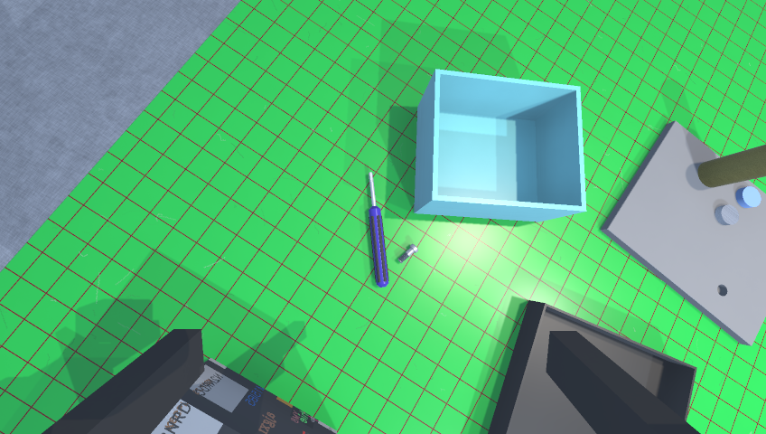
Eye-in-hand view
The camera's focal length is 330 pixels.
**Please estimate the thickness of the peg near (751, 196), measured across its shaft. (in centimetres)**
approx. 2.4 cm

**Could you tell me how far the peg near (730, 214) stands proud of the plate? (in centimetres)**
approx. 0.6 cm

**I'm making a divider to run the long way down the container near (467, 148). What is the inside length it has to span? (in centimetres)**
approx. 12.8 cm

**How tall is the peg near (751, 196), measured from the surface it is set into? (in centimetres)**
approx. 0.7 cm

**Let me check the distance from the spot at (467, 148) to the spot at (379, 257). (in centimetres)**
approx. 14.8 cm

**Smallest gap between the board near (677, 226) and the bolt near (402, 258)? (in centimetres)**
approx. 20.5 cm

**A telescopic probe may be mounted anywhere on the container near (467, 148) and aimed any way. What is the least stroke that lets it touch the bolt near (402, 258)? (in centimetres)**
approx. 3.1 cm

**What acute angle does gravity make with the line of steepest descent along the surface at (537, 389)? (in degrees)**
approx. 90°

